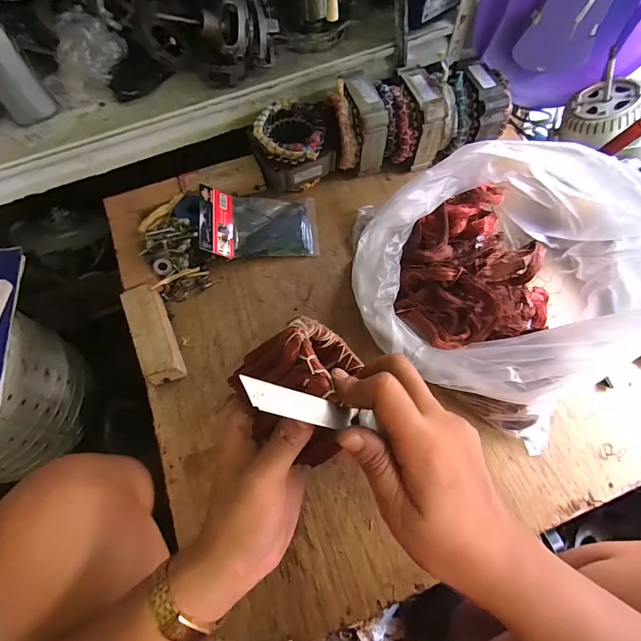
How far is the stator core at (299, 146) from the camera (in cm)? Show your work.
Edges: (294, 101), (294, 192)
Physical span ≈ 13.4 cm
Apparent span = 192 - 101 = 91 px
Focal length ≈ 370 px
Depth = focal length × physical span / apparent span = 370 × 13.4 / 91 = 54.5 cm
